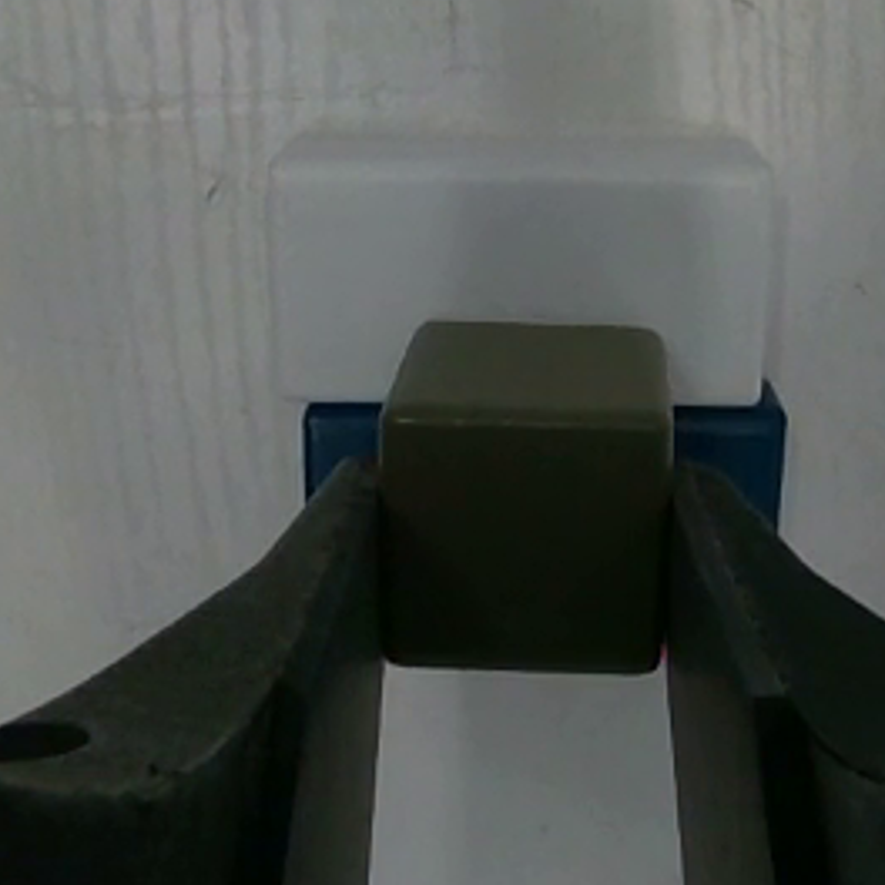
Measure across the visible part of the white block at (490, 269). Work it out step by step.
Actual size ≈ 5.8 cm
Edge pixels: (273, 269), (769, 269)
Apparent size = 769 - 273 = 496 px
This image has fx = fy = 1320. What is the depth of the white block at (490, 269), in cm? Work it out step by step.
Distance = focal length * actual size / apparent size = 1320 * 5.8 / 496 = 15.4 cm
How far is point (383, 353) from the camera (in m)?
0.156
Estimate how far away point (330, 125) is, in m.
0.162
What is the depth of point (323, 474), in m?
0.161
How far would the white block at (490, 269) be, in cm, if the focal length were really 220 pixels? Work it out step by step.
Distance = focal length * actual size / apparent size = 220 * 5.8 / 496 = 2.6 cm
